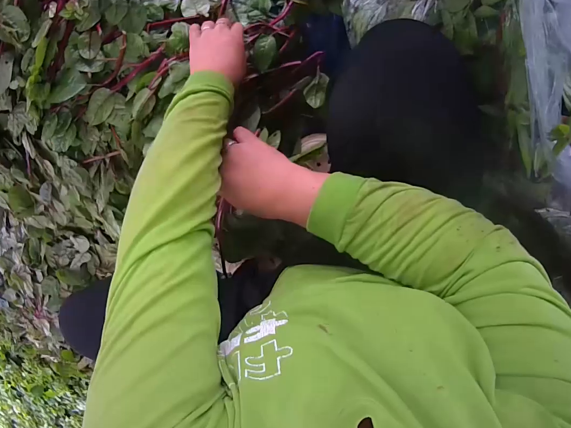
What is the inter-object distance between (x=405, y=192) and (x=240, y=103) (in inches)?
14.48

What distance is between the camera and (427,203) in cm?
29.4

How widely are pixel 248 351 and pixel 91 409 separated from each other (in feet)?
0.43

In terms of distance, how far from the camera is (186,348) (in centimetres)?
22.0

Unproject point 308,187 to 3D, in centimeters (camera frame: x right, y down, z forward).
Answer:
(2.4, -2.7, 34.1)

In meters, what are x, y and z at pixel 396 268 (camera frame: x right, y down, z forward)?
(0.109, 0.053, 0.307)

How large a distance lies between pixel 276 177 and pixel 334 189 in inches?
2.62

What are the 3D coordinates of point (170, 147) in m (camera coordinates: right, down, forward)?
(-0.115, -0.067, 0.314)

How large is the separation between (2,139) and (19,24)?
289 mm

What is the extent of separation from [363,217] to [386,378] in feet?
0.51

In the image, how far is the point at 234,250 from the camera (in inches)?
20.21

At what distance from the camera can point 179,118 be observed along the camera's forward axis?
33.5cm

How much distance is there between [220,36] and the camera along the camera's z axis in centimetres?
42.1

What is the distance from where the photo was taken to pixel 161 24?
0.47 metres

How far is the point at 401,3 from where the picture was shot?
38.4 centimetres

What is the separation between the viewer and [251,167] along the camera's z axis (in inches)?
14.49

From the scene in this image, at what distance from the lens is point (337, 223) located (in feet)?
1.07
